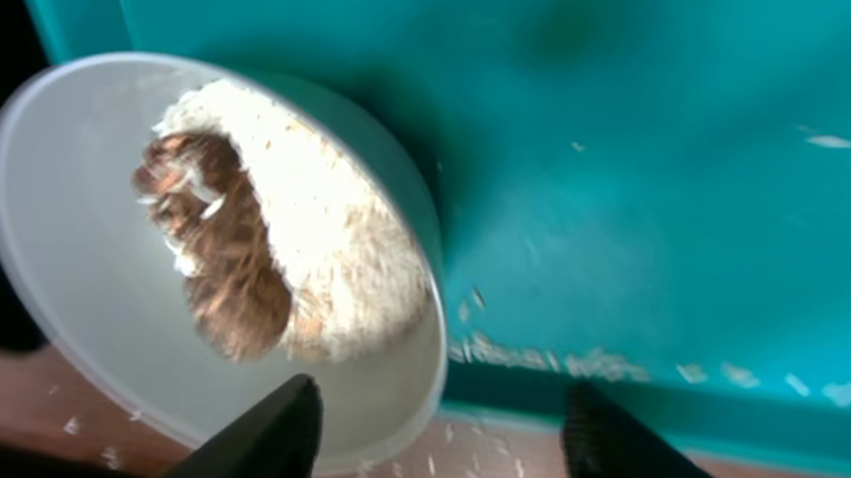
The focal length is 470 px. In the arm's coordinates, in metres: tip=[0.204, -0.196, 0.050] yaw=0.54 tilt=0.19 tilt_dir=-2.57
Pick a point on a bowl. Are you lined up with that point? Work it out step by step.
Bowl: at (84, 253)
Spot straight below the gripper: (452, 348)
Gap right in the picture ≈ -0.110 m
Gap up in the picture ≈ 0.007 m
Picture right, in the arm's axes = (cos(yaw), sin(yaw)) = (cos(0.54), sin(0.54)) = (0.858, 0.514)
Picture up, in the arm's axes = (-sin(yaw), cos(yaw)) = (-0.514, 0.858)
Move = gap right × picture right + gap up × picture up = -0.110 × (0.858, 0.514) + 0.007 × (-0.514, 0.858) = (-0.098, -0.051) m
New position = tip + move = (0.204, -0.196) + (-0.098, -0.051) = (0.106, -0.247) m
Length of the move = √((-0.098)² + (-0.051)²) = 0.110 m
Lined up (within 0.02 m)? 0.110 ≥ 0.02, so no
